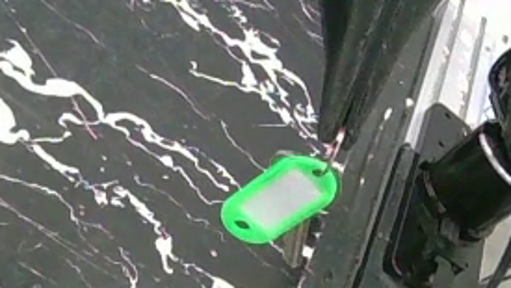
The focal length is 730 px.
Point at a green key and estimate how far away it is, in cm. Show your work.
Position in the image: (296, 188)
Opposite edges: (263, 174), (297, 225)
Size in the image = √((297 - 263)² + (225 - 174)²) = 61 px
Actual size ≈ 2.2 cm
Depth = focal length × actual size / size in the image = 730 × 2.2 / 61 = 26.3 cm
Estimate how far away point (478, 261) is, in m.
0.505
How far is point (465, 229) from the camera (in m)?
0.505
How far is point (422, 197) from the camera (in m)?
0.507
